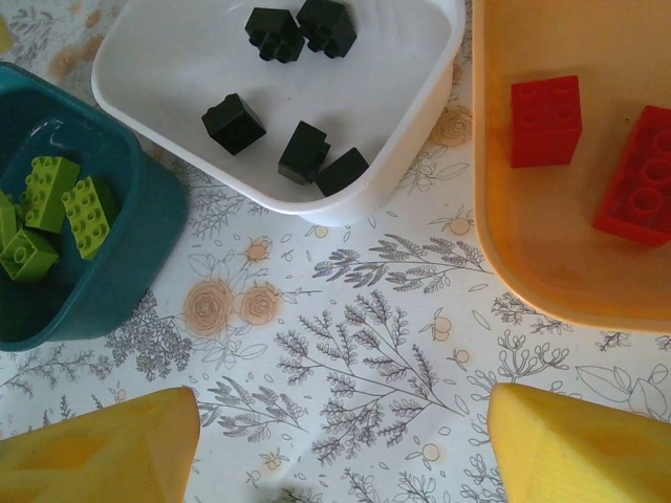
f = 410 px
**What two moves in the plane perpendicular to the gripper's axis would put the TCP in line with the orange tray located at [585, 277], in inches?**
Right 5.2 in; down 1.3 in.

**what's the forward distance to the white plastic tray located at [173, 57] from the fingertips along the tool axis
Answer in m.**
0.304 m.

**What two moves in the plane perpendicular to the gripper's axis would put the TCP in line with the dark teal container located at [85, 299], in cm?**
Left 15.6 cm; down 6.1 cm.

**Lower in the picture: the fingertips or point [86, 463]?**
Point [86, 463].

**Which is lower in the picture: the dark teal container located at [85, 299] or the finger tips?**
The finger tips.

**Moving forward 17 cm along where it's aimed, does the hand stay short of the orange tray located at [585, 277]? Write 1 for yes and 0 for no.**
0

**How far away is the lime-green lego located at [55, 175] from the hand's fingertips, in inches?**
14.2 in.

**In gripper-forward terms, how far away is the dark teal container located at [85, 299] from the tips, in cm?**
14.6 cm.

